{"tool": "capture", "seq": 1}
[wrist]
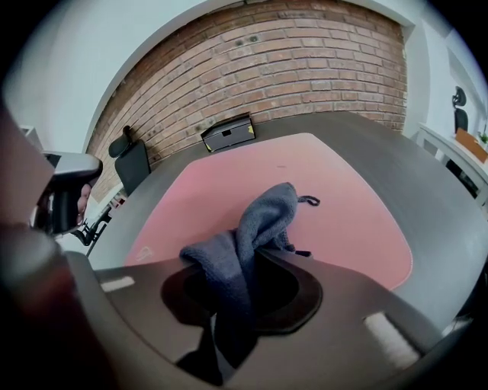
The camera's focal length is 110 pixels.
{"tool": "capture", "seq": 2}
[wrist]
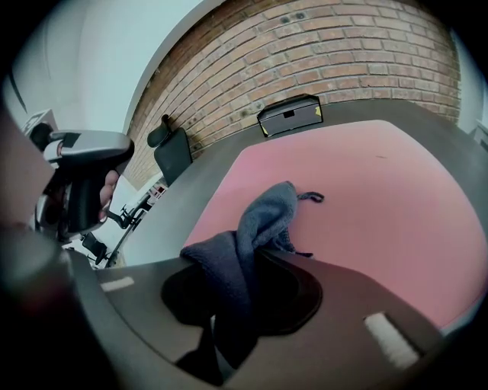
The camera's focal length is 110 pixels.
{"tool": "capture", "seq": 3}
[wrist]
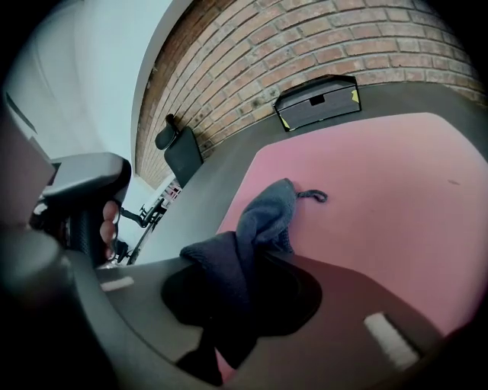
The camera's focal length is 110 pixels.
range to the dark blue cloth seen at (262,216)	11.2 centimetres
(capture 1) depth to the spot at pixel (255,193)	19.1 centimetres
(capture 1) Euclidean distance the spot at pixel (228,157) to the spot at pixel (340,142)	31.3 centimetres
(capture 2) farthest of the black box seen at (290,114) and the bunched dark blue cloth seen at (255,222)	the black box
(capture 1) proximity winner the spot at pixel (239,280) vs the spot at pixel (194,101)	the spot at pixel (239,280)
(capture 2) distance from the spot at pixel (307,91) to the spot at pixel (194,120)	71.3 centimetres
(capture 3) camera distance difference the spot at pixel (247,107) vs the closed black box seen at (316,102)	30.5 centimetres
